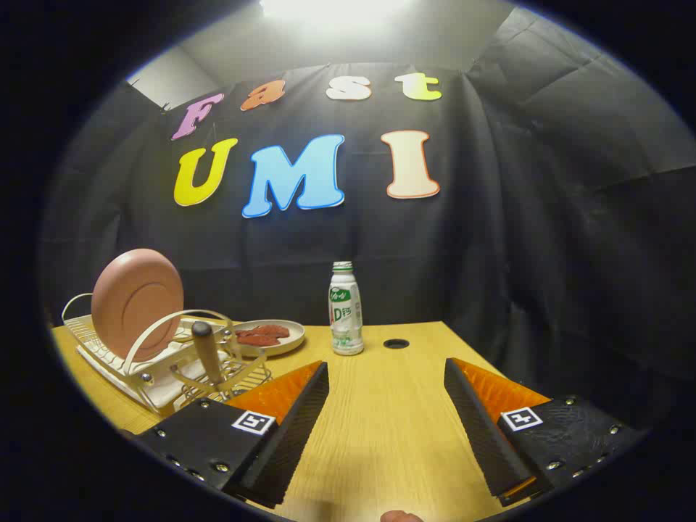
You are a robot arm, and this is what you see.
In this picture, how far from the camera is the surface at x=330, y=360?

43.1 cm.

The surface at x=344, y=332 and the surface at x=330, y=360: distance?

7.2 cm.

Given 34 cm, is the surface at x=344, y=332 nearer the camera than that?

No.

